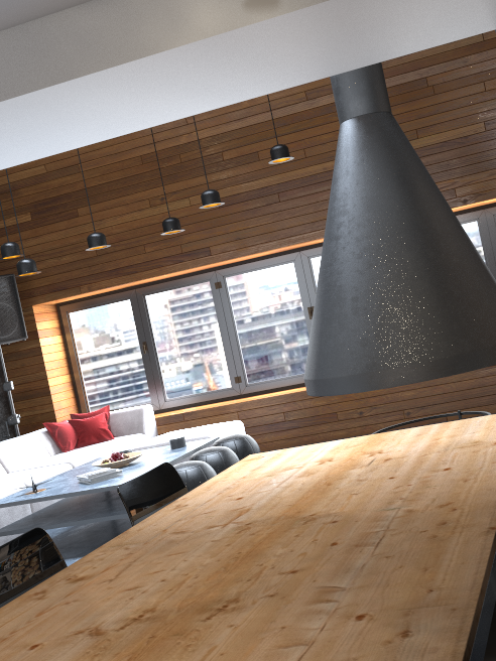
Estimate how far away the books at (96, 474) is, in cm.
623.0
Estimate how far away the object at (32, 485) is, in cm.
627.9
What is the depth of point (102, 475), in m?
6.26
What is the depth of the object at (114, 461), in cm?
676.1
